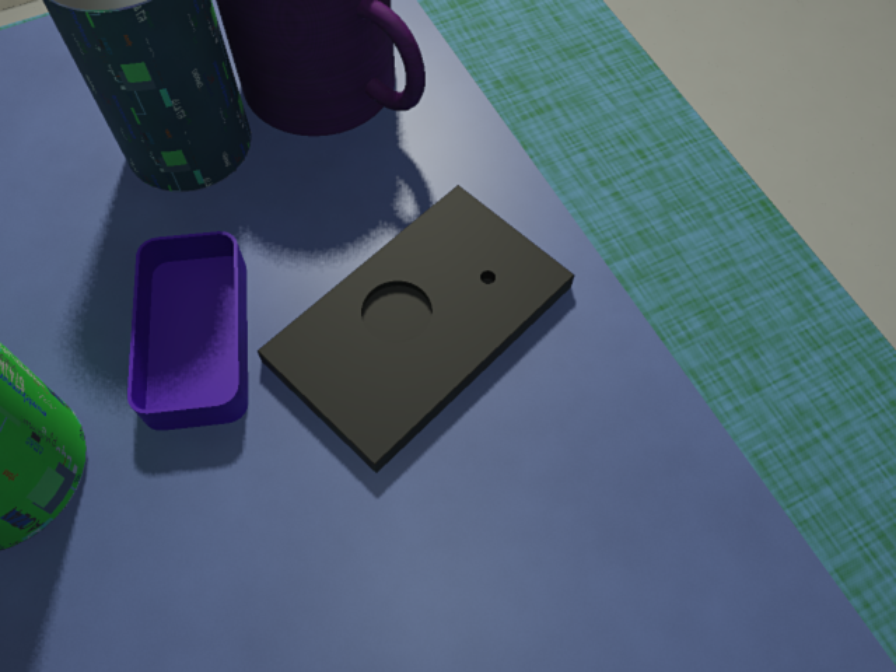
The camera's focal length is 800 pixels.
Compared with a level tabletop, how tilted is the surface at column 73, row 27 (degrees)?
89°.
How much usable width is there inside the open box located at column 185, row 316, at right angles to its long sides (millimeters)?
44 millimetres.
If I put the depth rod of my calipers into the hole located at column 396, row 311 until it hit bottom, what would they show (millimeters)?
5 millimetres.
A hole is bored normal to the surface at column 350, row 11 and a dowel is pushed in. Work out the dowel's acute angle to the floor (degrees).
0°.
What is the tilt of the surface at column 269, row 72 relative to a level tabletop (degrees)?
90°.
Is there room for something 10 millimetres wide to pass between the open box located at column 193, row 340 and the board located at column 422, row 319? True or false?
False.
